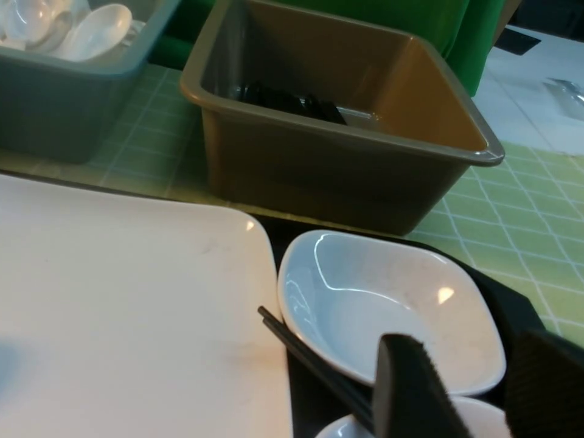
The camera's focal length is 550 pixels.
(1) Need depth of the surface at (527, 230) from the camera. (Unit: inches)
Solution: 19 in
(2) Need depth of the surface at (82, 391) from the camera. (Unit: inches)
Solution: 10 in
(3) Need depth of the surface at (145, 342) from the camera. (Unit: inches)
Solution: 11 in
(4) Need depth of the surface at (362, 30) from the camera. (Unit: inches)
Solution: 24 in
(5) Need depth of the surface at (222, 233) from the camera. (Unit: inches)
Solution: 14 in
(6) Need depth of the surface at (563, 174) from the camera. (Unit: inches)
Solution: 24 in
